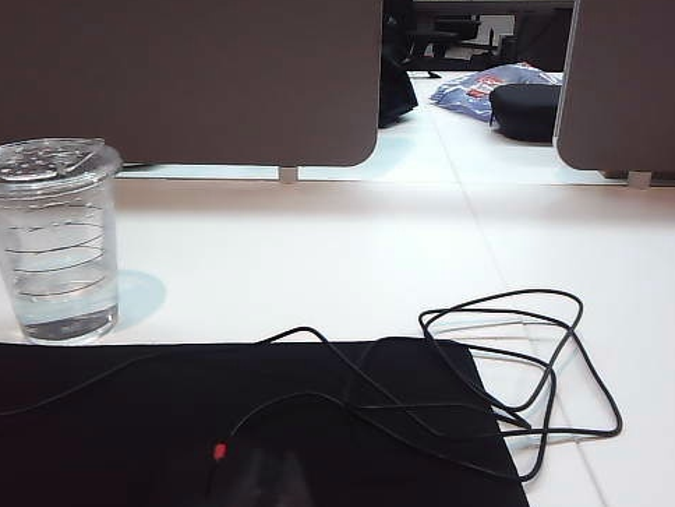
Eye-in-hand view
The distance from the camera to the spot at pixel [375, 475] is 32.3 cm.
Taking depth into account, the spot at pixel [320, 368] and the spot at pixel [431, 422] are 8.1 cm apart.
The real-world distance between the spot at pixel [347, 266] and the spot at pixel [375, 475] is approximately 24.1 cm.
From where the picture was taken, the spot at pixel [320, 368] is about 40.4 cm away.
